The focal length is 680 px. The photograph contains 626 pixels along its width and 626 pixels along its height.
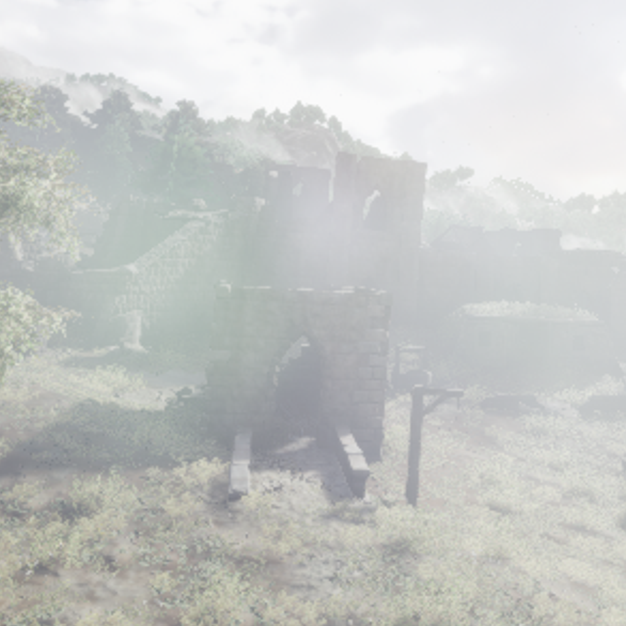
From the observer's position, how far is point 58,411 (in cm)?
2325

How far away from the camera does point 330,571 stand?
51.8 feet

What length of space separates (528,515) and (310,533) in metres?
7.83

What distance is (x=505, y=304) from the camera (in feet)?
130

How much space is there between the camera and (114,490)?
1820cm

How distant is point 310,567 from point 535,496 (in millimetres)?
10076

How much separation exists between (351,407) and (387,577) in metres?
9.35

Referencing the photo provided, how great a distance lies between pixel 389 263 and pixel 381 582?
31.2 m

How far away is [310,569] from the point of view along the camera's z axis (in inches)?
623

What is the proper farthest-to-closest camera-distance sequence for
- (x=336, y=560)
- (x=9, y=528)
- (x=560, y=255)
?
1. (x=560, y=255)
2. (x=9, y=528)
3. (x=336, y=560)

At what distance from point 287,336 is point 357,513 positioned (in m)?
7.79

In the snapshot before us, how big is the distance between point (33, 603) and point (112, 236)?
1507 inches

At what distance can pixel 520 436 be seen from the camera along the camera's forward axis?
29105 mm

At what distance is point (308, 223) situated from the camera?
44712 millimetres

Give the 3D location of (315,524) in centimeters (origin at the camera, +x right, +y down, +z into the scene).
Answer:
(24, 483, 1750)

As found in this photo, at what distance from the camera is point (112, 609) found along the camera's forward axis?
48.2 ft

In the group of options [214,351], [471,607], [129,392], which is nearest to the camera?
[471,607]

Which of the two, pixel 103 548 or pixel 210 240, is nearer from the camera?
pixel 103 548

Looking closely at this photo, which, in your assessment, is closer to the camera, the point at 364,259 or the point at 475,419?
the point at 475,419

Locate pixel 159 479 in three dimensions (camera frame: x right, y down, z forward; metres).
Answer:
(-3.63, 3.98, 19.16)

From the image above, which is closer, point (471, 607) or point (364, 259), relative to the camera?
point (471, 607)

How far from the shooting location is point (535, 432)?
29293 millimetres

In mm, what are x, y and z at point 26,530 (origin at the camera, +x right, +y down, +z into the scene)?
(-5823, 4392, 16877)
